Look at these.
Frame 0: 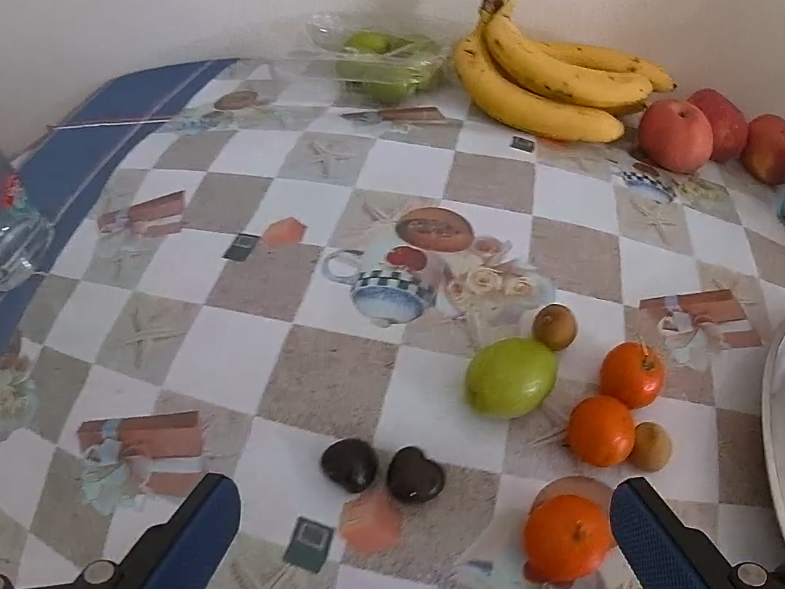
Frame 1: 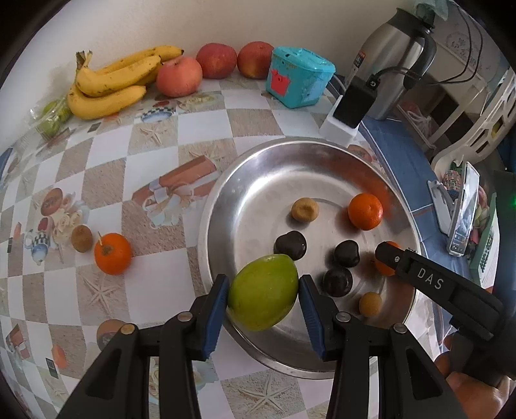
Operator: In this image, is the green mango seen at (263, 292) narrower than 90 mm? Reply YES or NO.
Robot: YES.
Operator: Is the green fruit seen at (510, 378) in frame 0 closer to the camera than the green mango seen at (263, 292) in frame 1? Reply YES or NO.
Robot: NO.
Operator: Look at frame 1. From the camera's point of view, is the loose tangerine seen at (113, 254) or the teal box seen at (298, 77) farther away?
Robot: teal box
